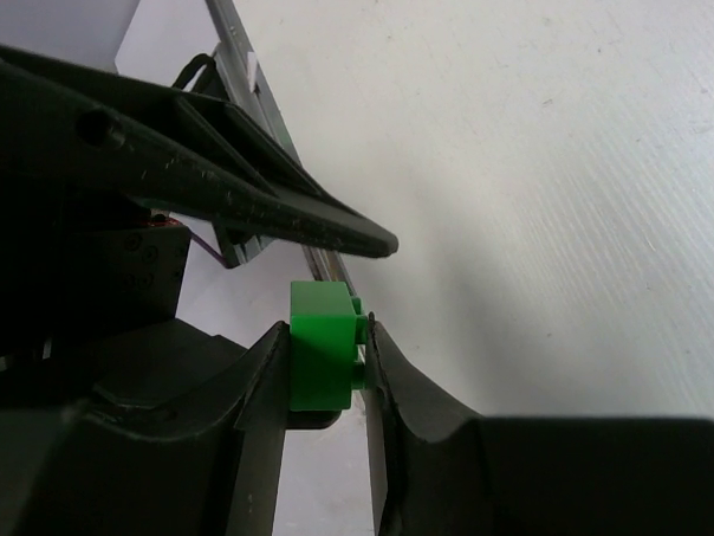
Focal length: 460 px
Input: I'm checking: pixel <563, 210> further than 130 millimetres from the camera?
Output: Yes.
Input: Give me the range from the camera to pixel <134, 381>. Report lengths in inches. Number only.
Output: 5.2
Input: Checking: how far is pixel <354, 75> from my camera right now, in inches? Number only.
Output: 15.4
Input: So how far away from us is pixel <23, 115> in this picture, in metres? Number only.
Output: 0.090
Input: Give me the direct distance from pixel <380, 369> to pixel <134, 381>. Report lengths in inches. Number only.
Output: 3.1
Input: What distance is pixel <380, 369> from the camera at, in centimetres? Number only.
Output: 10.1
